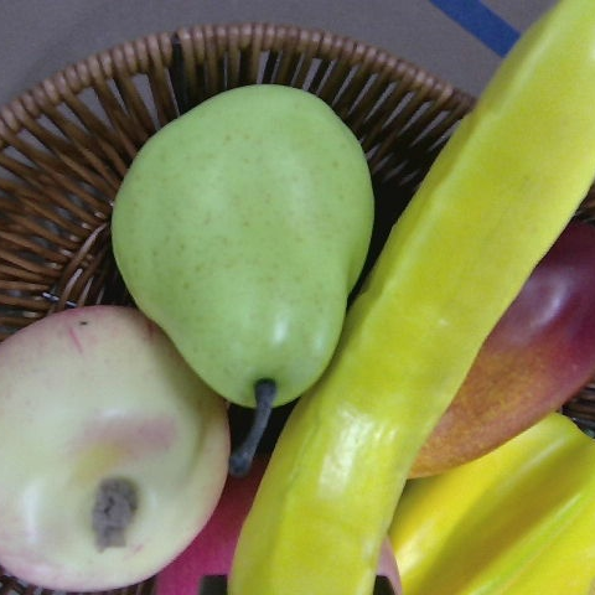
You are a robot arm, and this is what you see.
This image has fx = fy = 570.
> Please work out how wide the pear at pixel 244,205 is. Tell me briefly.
I'd put it at 71 millimetres.
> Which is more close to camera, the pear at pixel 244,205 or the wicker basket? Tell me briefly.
The pear is closer.
